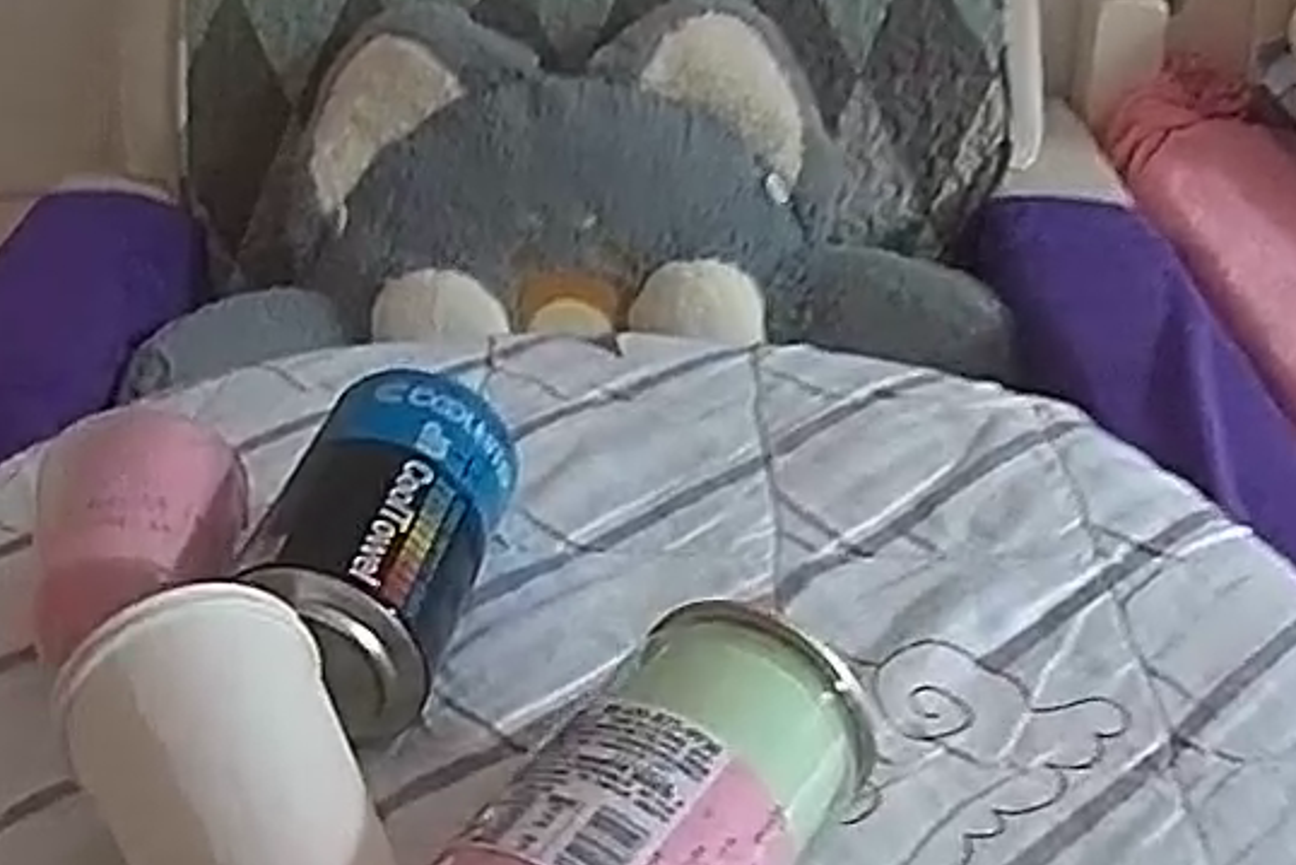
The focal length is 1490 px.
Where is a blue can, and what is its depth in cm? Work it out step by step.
Pixel: (389, 509)
Edge pixels: (274, 506), (473, 588)
Size in the image = sqrt((473 - 274)^2 + (588 - 506)^2) = 215 px
True size ≈ 6.1 cm
Distance from the camera = focal length * true size / size in the image = 1490 * 6.1 / 215 = 42.3 cm
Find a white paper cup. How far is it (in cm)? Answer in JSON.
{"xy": [203, 738], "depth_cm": 33.9}
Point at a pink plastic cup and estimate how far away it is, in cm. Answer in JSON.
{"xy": [136, 499], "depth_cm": 43.3}
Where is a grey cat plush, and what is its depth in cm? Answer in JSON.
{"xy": [456, 184], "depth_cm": 103.9}
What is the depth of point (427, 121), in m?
1.053
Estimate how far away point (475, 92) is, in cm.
104.9
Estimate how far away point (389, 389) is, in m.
0.462
